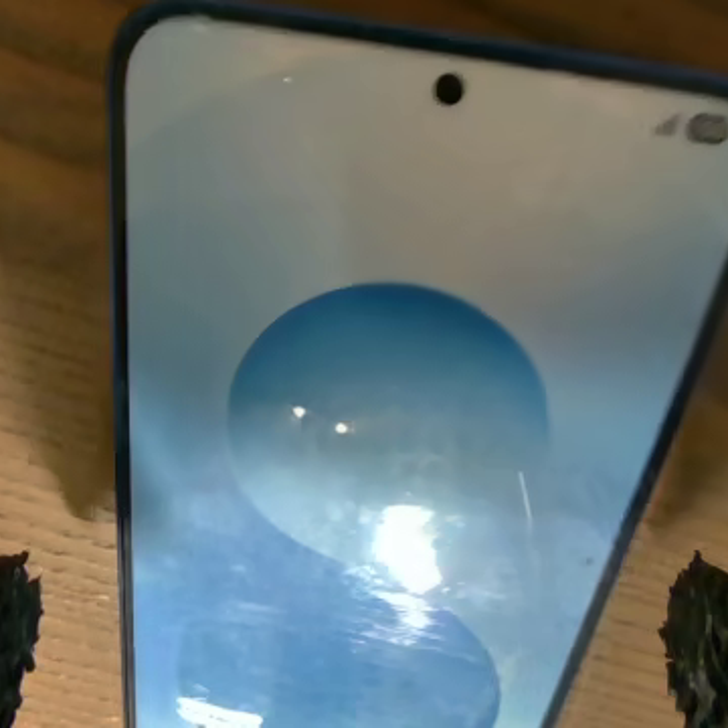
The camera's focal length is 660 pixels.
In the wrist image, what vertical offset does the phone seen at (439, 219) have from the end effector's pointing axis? up 5.3 cm
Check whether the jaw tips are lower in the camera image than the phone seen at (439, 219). yes
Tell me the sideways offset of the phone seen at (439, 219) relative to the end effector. right 1.1 cm
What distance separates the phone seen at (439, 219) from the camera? 7.9 cm
